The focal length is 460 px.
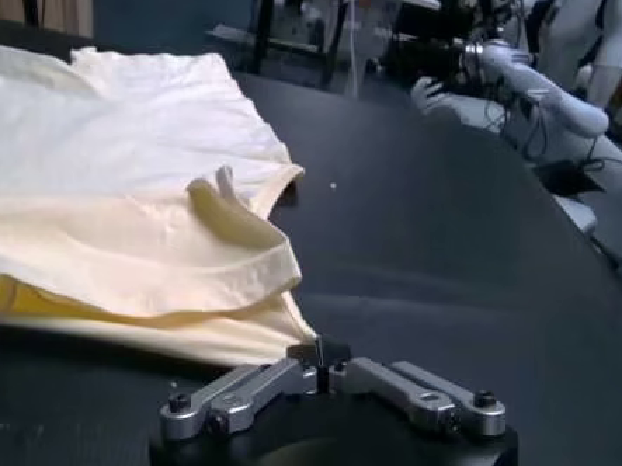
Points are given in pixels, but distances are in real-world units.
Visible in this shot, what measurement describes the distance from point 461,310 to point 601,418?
0.308 feet

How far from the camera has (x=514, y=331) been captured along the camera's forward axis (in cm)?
29.7

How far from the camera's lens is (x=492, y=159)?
518mm

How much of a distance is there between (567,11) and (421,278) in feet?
5.11

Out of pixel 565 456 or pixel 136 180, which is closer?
pixel 565 456

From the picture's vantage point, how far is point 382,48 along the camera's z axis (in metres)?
3.89

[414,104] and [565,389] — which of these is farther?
[414,104]

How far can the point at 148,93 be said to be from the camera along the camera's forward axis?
0.42m

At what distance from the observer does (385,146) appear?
1.572ft

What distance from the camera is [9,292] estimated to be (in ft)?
0.69

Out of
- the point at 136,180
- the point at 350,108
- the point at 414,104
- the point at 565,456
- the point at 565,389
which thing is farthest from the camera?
the point at 414,104

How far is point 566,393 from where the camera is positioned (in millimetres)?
266

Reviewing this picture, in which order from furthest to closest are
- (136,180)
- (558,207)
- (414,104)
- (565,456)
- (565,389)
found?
(414,104), (558,207), (136,180), (565,389), (565,456)

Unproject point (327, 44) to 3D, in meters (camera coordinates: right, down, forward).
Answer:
(0.129, -1.474, 3.630)

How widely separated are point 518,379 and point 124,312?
0.721 feet

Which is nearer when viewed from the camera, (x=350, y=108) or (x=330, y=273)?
(x=330, y=273)

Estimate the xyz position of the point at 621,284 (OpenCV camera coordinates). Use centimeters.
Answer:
(24.8, 4.1, 37.4)

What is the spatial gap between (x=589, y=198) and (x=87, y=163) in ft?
9.46

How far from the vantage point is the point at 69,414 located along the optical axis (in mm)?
186

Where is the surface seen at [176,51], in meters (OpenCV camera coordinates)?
(-0.878, -1.181, 2.980)

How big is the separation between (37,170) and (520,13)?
2.41 meters

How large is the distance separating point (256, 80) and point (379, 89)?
301.8 centimetres

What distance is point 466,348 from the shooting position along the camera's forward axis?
276mm
